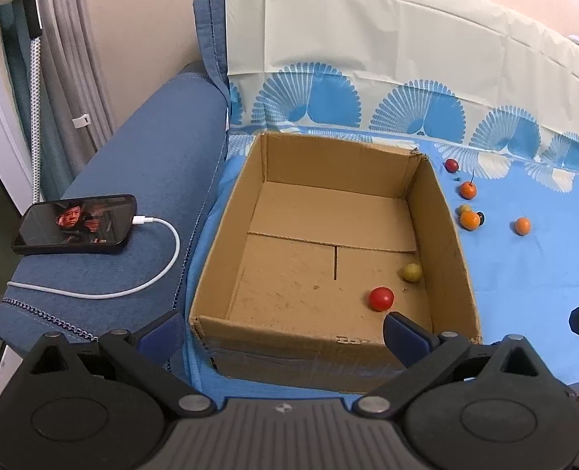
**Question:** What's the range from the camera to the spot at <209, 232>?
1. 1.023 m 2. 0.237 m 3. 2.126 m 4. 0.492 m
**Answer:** 4

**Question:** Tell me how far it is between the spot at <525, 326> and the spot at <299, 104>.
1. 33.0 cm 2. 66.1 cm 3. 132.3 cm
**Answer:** 2

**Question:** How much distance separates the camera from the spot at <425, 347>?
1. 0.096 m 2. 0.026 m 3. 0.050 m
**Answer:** 1

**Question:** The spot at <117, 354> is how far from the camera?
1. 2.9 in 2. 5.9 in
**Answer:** 1

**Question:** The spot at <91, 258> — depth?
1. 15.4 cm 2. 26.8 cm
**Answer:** 2

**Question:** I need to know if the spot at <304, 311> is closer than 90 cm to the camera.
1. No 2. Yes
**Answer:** 2

